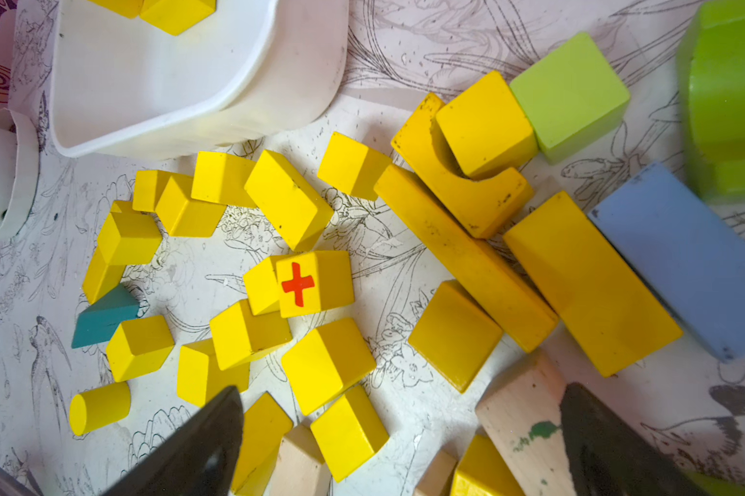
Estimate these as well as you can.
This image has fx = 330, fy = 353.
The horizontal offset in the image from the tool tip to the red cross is 2 inches left.
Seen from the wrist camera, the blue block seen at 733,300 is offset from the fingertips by 4 inches right.
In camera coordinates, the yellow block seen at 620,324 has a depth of 5 inches.
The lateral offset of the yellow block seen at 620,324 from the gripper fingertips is 3 inches right.
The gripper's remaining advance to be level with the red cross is 3 inches.
